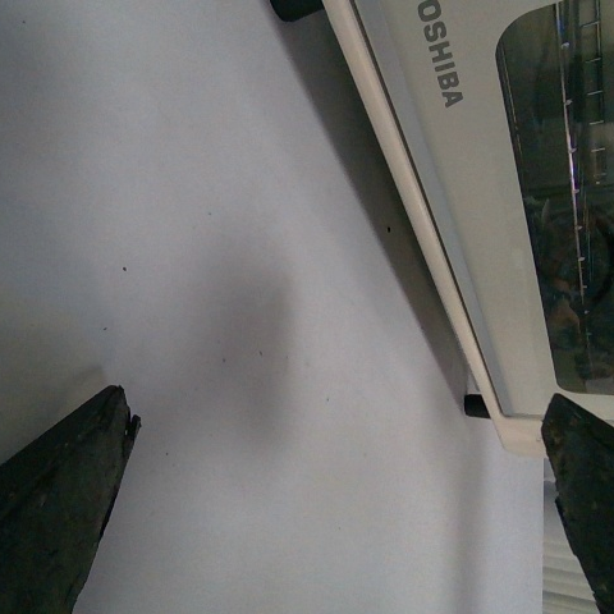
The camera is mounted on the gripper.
For a straight-on approach to the TOSHIBA lettering at column 436, row 50, shift the end effector 3.9 cm right and 6.2 cm up.
To be level with the TOSHIBA lettering at column 436, row 50, the gripper must still advance 9.9 cm.
